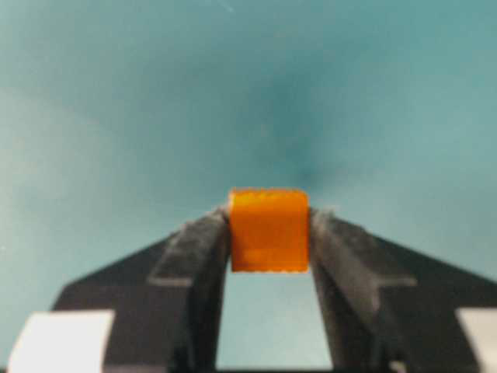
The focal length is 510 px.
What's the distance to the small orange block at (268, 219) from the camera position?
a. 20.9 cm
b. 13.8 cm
b.
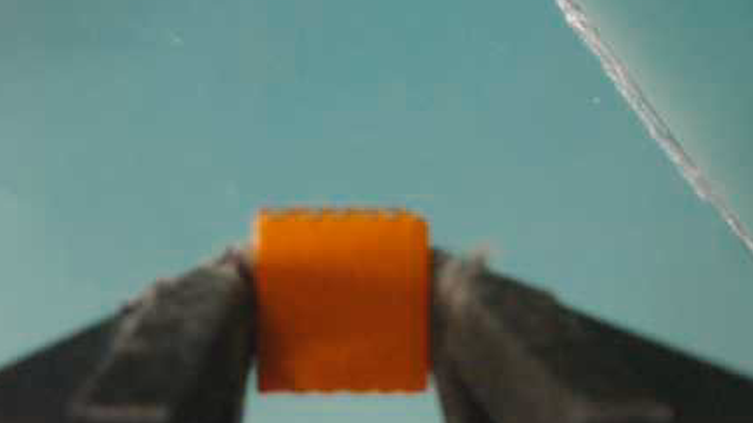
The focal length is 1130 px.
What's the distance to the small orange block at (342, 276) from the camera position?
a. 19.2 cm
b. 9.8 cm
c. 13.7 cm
c.
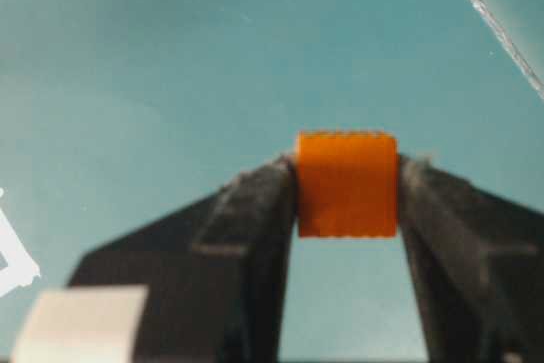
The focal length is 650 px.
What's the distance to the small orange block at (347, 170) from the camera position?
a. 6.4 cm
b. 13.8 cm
b.
